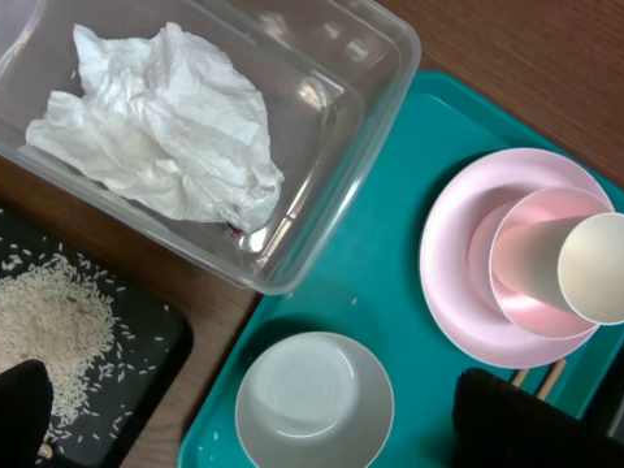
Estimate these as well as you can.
**With 14 cm more along my pointing direction, would I still be short of the pink plate at (518, 170)? Return a boolean.**
true

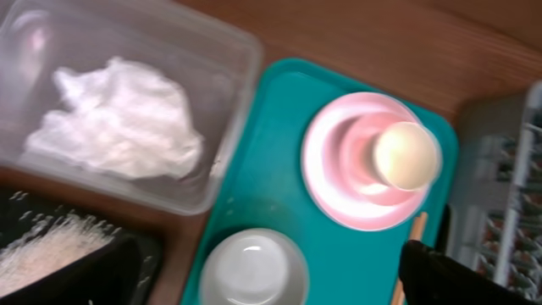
**With 10 cm more along my pointing direction, would I still be short of the pink plate at (351, 208)? Return a boolean.**
true

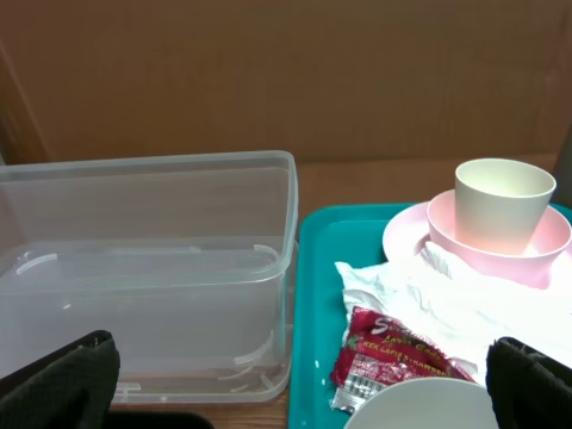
**With 20 cm more along my pointing direction, would I still be short of the red packet? Return a boolean.**
false

